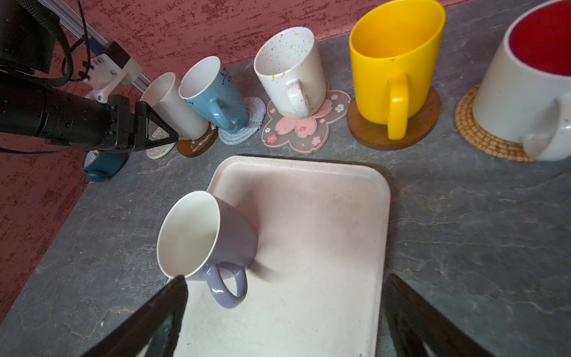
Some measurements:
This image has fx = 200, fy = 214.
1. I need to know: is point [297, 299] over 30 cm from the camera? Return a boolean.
false
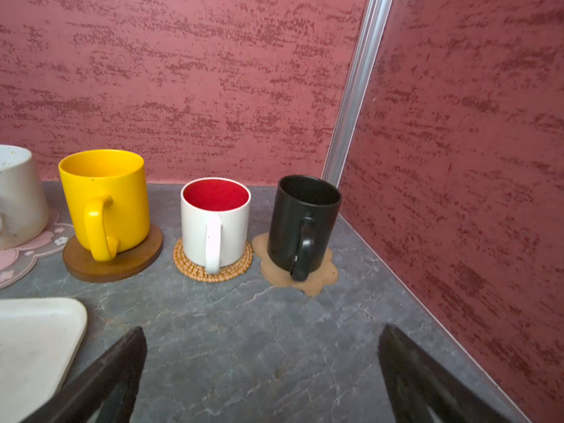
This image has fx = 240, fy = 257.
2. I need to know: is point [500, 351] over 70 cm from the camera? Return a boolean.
false
